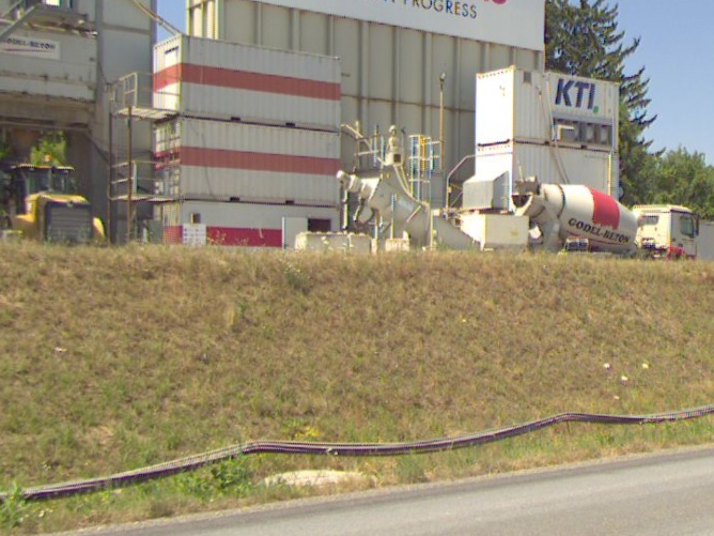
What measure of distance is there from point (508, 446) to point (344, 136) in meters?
33.0

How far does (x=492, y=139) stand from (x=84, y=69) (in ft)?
54.3

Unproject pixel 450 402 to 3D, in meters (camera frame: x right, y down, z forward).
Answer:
(1.23, 1.70, 13.79)

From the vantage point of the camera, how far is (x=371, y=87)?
43578 millimetres

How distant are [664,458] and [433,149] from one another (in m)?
35.9

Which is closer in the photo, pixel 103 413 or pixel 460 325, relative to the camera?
pixel 103 413

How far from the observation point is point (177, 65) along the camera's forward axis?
1399 inches

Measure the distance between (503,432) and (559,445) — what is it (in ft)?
1.99

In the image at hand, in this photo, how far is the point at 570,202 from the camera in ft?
128

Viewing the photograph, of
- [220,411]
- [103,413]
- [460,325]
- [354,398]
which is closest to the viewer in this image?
[103,413]

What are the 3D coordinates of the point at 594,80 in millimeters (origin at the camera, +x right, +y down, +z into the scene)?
(10175, -7686, 44573)

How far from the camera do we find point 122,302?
13389 millimetres

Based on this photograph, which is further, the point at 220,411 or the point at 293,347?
the point at 293,347

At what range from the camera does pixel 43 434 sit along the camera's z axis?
10698 millimetres

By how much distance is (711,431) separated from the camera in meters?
12.2

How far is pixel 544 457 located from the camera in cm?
1050

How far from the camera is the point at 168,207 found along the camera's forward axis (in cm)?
3617

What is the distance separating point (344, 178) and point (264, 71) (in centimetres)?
503

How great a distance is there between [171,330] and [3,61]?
24543mm

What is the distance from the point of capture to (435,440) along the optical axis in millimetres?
10585

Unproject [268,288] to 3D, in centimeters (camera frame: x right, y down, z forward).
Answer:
(-119, 28, 1484)

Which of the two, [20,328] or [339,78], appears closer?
[20,328]

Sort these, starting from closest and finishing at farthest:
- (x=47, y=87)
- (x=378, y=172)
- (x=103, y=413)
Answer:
(x=103, y=413), (x=47, y=87), (x=378, y=172)
